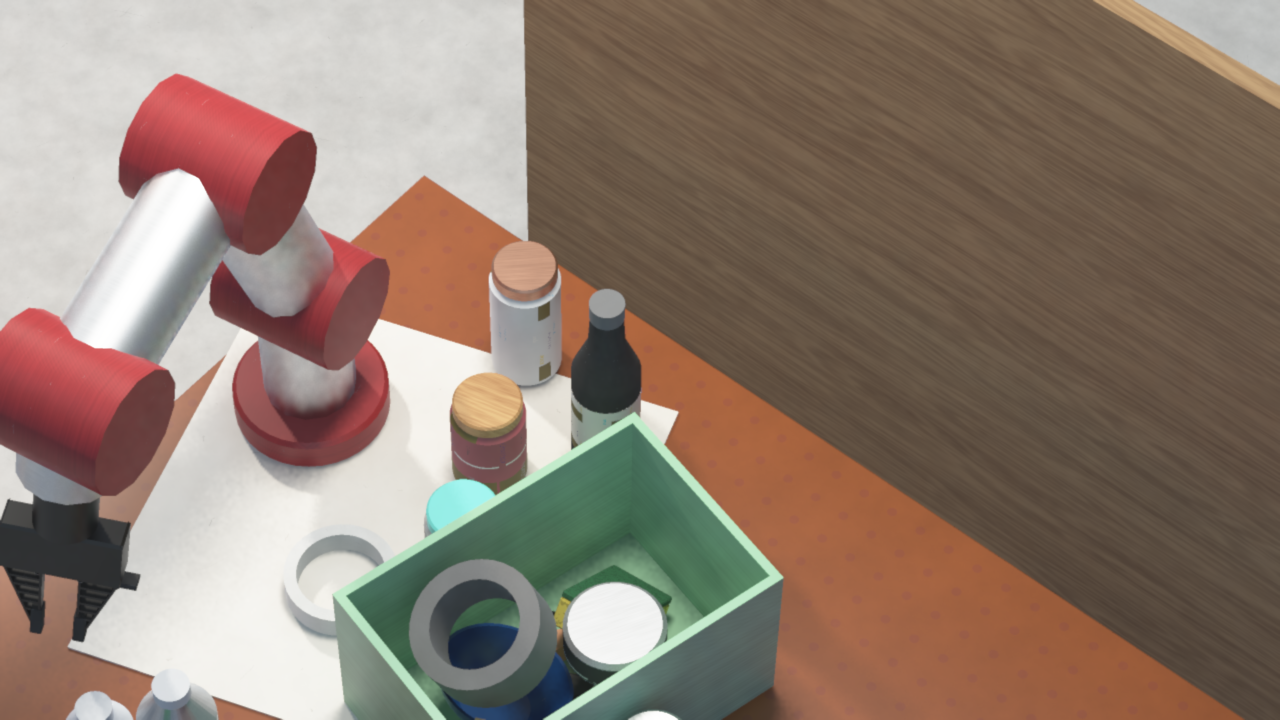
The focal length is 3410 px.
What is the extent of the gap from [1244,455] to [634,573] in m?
0.529

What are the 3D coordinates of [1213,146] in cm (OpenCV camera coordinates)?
(44.6, -16.6, 265.0)

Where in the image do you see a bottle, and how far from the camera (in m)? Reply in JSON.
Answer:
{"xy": [604, 371], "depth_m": 2.850}

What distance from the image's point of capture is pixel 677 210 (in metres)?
3.244

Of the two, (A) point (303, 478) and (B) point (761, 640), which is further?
(A) point (303, 478)

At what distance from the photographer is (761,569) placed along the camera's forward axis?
2.736 meters

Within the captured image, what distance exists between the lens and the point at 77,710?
2708mm

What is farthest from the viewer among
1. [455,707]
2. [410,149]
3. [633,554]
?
[410,149]

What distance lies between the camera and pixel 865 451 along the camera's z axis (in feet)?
10.845

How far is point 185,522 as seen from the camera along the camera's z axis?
2951 mm

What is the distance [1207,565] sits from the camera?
3.040 m

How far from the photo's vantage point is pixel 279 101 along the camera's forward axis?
4.168m

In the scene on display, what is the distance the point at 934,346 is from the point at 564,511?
442 mm

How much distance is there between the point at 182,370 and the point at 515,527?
3.951ft

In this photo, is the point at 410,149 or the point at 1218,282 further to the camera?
the point at 410,149

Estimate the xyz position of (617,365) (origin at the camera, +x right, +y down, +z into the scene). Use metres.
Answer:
(-0.019, 0.005, 2.850)

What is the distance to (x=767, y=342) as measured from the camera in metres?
3.293

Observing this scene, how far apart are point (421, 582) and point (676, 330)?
690mm
